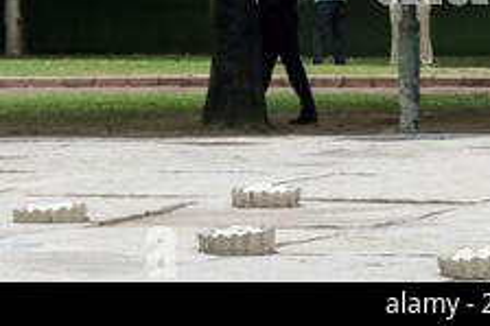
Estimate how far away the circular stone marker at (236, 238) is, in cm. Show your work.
Opposite edges: (197, 242), (275, 239)
True size across the view ≈ 36.3 cm
Size in the image = √((275 − 197)² + (242 − 239)²) = 78 px
Focal length ≈ 2850 px
Depth = focal length × true size ÷ size in the image = 2850 × 36.3 ÷ 78 = 1326.3 cm
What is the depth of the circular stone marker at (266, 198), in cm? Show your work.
Opposite edges: (231, 196), (302, 196)
True size across the view ≈ 39.0 cm
Size in the image = 302 − 231 = 71 px
Depth = focal length × true size ÷ size in the image = 2850 × 39.0 ÷ 71 = 1565.5 cm
